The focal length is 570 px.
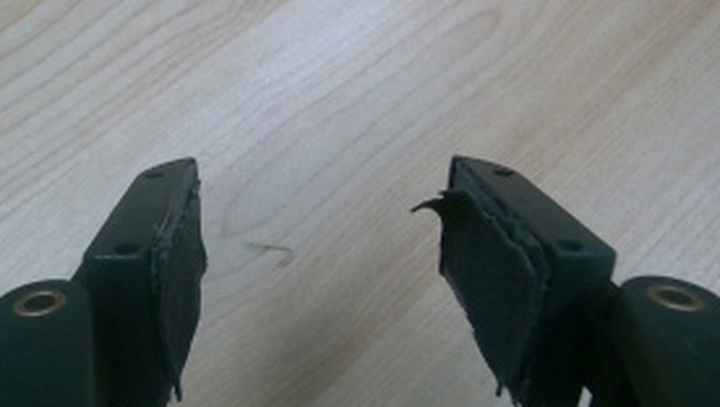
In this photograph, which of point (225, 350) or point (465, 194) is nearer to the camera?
point (465, 194)

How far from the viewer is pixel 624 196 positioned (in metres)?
0.159

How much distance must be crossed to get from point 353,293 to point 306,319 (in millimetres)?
14

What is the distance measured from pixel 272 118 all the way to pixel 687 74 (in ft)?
0.388

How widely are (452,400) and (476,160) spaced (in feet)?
0.201

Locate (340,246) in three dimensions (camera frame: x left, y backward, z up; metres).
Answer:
(0.006, -0.148, -0.011)

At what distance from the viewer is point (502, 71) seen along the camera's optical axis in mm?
170

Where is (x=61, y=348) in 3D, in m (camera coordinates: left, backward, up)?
(0.035, -0.062, -0.017)

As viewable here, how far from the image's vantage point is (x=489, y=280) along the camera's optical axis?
9.5 centimetres

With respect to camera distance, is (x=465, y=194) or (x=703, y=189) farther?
(x=703, y=189)

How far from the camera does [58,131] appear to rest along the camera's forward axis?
15.4cm

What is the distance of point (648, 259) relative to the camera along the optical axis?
153 millimetres

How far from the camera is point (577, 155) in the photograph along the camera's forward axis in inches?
6.39

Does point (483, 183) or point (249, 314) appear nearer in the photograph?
point (483, 183)

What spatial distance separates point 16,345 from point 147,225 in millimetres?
26

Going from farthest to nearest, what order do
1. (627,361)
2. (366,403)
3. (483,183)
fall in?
(366,403)
(483,183)
(627,361)

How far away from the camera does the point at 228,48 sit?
0.550 ft

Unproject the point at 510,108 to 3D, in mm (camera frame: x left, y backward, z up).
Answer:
(-41, -166, 27)

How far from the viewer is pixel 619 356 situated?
7.7cm

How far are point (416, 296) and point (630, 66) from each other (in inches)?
3.67

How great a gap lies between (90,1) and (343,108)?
8.9 cm

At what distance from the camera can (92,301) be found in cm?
7.3

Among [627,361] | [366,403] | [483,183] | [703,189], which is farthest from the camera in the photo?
[703,189]
